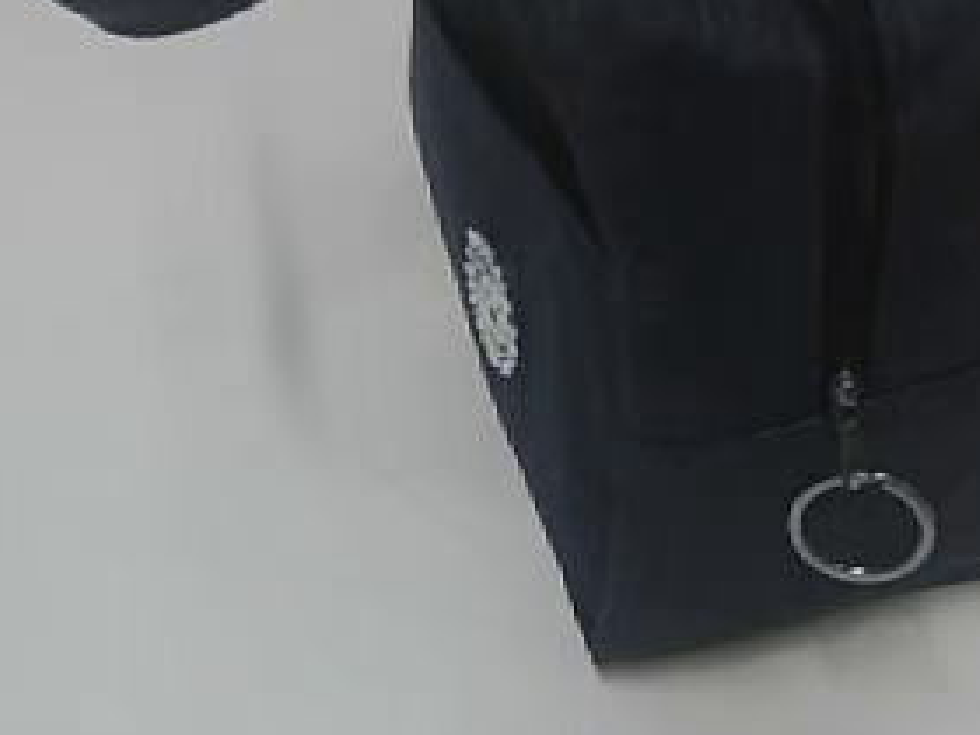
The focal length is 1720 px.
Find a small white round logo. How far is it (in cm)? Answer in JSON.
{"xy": [495, 358], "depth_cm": 43.4}
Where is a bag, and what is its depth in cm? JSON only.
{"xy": [761, 57], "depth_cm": 30.2}
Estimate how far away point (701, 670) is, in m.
0.416
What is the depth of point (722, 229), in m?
0.326
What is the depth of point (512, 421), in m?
0.442
